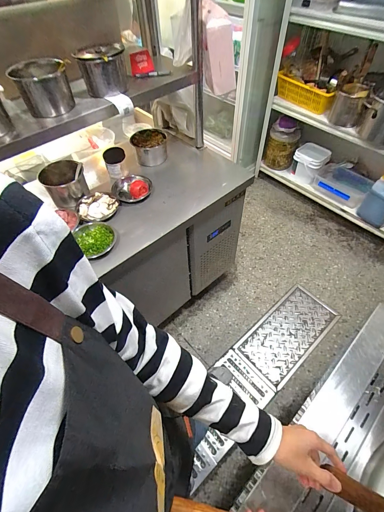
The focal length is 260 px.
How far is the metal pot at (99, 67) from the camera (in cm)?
83.0
